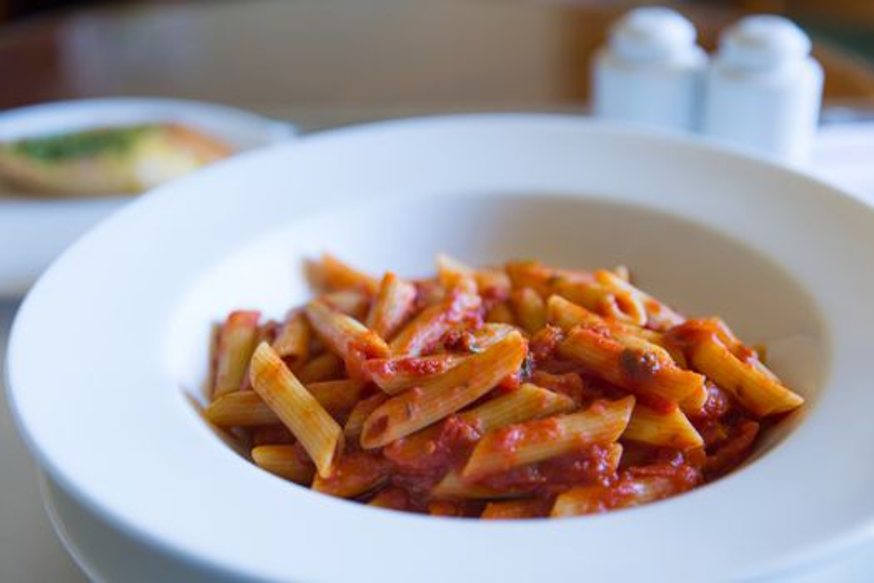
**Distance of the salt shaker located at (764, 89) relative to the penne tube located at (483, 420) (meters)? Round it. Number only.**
0.24

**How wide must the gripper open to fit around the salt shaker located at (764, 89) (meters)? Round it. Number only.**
0.05

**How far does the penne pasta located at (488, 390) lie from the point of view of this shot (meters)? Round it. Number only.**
0.47

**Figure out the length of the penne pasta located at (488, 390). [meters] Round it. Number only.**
0.18

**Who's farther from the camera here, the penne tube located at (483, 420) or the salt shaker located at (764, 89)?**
salt shaker

